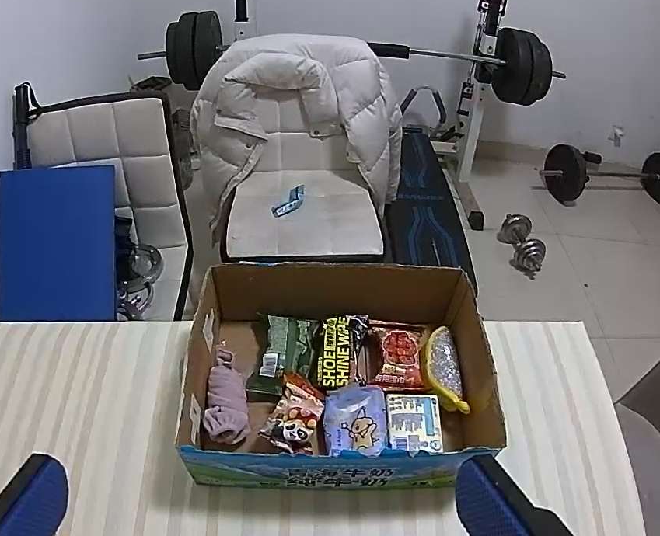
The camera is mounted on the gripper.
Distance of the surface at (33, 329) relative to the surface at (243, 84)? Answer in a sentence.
Going straight from the surface at (243, 84) to the surface at (33, 329) covers 87.4 cm.

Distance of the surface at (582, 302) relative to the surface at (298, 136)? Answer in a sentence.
Going straight from the surface at (298, 136) to the surface at (582, 302) covers 122.5 cm.

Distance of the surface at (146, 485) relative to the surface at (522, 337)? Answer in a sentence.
Going straight from the surface at (522, 337) to the surface at (146, 485) covers 52.5 cm.

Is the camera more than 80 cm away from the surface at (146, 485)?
no

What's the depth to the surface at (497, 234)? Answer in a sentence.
In this image, the depth of the surface at (497, 234) is roughly 189.4 cm.

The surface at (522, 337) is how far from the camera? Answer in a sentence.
The surface at (522, 337) is at a depth of 63.4 cm.

